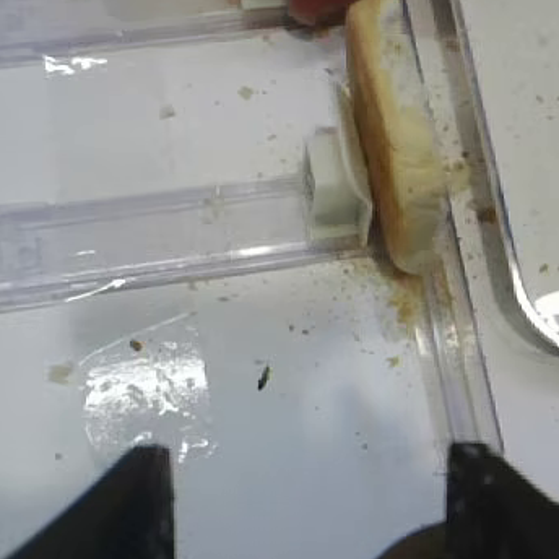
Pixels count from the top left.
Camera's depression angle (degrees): 71°
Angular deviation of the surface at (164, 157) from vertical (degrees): 90°
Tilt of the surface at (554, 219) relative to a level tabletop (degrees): 1°
